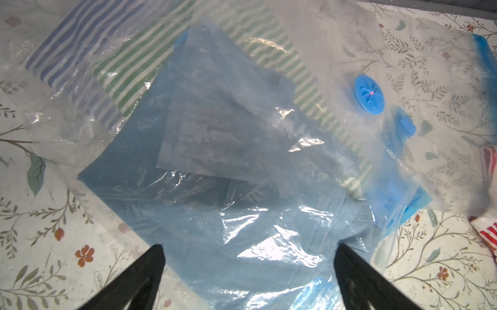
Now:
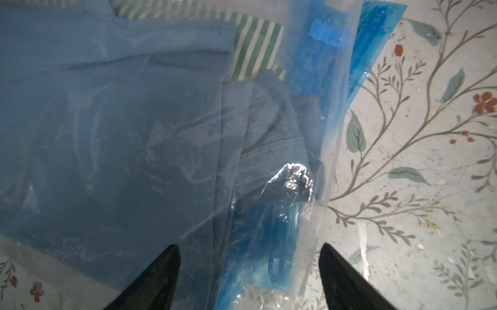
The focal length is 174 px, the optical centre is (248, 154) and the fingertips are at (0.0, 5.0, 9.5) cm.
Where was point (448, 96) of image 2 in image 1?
[429, 260]
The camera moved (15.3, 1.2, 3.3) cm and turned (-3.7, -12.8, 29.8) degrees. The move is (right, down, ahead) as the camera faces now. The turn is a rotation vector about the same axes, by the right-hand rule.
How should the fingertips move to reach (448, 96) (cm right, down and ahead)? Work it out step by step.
Match in image 1: (429, 260)
Lens distortion: small
Without the rotation = (429, 260) rotated by (3.7, 12.8, -29.8) degrees = (572, 132)
Disparity in x = 572 − 448 = 124 px
Pixels from centre = 572 − 248 = 324 px
Depth = (focal length × move right − pixels from centre × move ahead) ÷ disparity = (174 × 15.3 − 324 × 3.3) ÷ 124 = (2662.2 − 1069.2) ÷ 124 = 1593 ÷ 124 = 12.8 cm
Right of the camera ≈ 14.8 cm
Down from the camera ≈ -4.0 cm
Offset = (right, down, depth) − fingertips = (14.8, -4.0, 12.8) − (0.0, 5.0, 9.5) = (14.8, -9.0, 3.3) cm
Would the fingertips close on that exact spot? no
